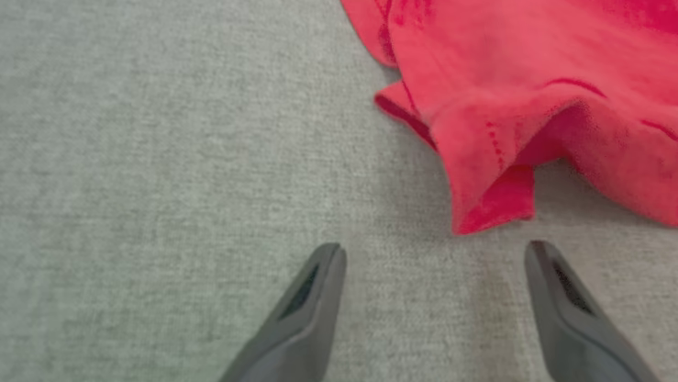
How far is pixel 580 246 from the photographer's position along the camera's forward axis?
11.9 cm

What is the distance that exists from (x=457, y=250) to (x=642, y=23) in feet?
0.55

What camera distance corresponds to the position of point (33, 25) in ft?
0.48

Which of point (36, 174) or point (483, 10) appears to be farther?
point (483, 10)

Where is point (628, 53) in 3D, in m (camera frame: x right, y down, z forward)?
(0.121, -0.058, 0.172)

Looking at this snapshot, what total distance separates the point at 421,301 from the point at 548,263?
0.103 feet

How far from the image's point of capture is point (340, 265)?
0.324 ft

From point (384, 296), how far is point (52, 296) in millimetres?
66

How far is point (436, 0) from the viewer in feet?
0.57

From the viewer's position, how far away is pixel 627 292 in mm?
112

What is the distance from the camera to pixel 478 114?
0.289ft

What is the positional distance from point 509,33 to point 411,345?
0.356ft

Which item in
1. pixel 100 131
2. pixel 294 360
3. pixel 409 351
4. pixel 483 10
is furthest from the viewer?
pixel 483 10

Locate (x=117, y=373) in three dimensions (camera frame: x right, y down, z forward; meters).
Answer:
(-0.040, 0.033, 0.090)

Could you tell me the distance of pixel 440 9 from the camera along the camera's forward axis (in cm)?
17.1

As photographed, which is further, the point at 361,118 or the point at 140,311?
the point at 361,118

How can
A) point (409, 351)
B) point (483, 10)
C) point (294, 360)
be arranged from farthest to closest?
point (483, 10)
point (409, 351)
point (294, 360)

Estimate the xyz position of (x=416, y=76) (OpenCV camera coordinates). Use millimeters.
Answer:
(24, -36, 139)

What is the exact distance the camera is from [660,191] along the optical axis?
0.393ft

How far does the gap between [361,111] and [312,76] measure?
0.068ft

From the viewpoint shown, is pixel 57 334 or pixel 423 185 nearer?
pixel 57 334

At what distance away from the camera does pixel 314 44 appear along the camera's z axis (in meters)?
0.16
